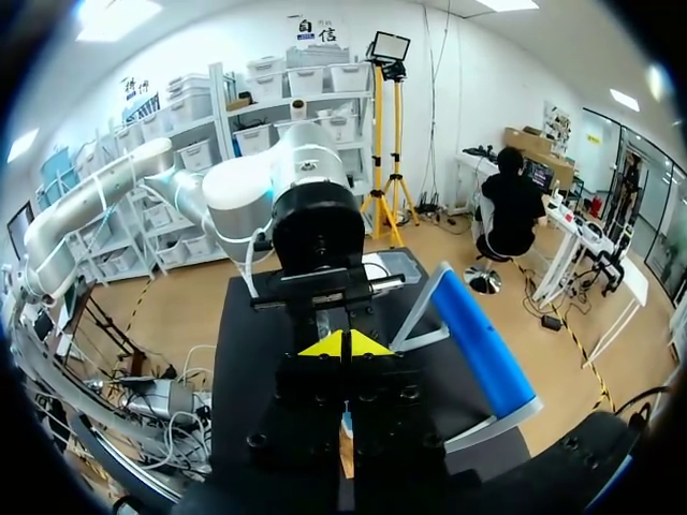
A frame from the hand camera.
Question: The point at (x=393, y=243) or the point at (x=375, y=100), farther from camera?
Answer: point at (x=393, y=243)

Question: how far away is the point at (x=221, y=87) from the camera in this shot
(in feet) Leave out the unit.
Answer: 3.7

Question: From where this photo was taken, how far away is the point at (x=383, y=247) (feet)? Leave out the unit.
Answer: 6.9

Question: the point at (x=455, y=233) vs the point at (x=239, y=275), which is further away
Answer: point at (x=455, y=233)

Question: From where this photo was taken, how far away is the point at (x=357, y=168) (feet)? Leave out the unit.
Answer: 7.5

Question: Estimate how far the point at (x=455, y=233) lies from the point at (x=393, y=243) in the physical scene. (in feet) Leave out the unit.
Answer: 2.5

Question: What is the distance between the point at (x=375, y=100) and the point at (x=221, y=87), measured point to point (feet)? Leave out the unit.
Answer: 3.8

Question: How far is the point at (x=383, y=247) away from the point at (x=357, y=168) (feet)? Leave out the unit.
Answer: 2.9

